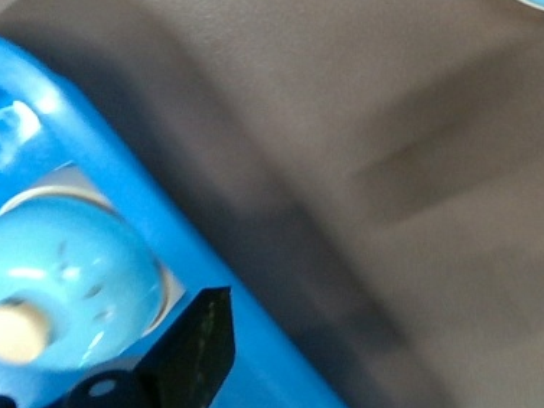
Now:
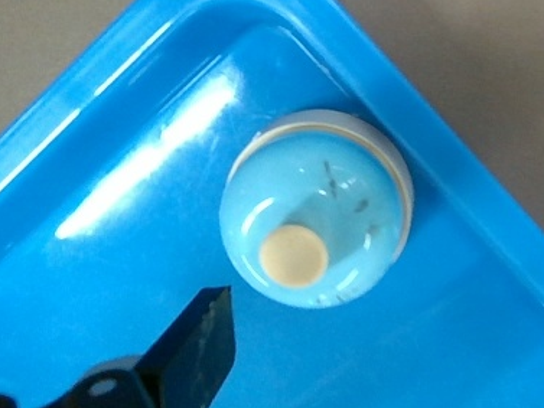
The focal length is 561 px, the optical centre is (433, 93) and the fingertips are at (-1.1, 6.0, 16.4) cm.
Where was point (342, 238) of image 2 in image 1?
[65, 324]
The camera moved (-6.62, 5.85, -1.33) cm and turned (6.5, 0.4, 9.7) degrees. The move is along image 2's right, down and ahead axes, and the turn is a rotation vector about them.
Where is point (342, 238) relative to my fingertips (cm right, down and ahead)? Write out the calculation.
In image 1: (65, 324)
Lens distortion: small
Corrected for the turn = (65, 324) rotated by (-6.5, -0.4, -9.7) degrees = (89, 468)
Shift in x = 89 − 342 = -253 px
Pixels from centre = 89 − 433 = -344 px
Depth = (focal length × move right − pixels from centre × move ahead) / shift = (561 × (-6.62) − (-344) × (-1.33)) / (-253) = (-3713.82 − 457.52) / (-253) = -4171.34 / (-253) = 16.5 cm
Right of the camera = (x − centre x) × depth / focal length = (342 − 433) × 16.5 / 561 = -2.7 cm
Down from the camera = (y − centre y) × depth / focal length = (238 − 93) × 16.5 / 561 = 4.3 cm
From the fingertips = (right, down, depth) − fingertips = (-2.7, 4.3, 16.5) − (-1.1, 6.0, 16.4) = (-1.6, -1.7, 0.1) cm
Would closing now pinch that exact spot? maybe
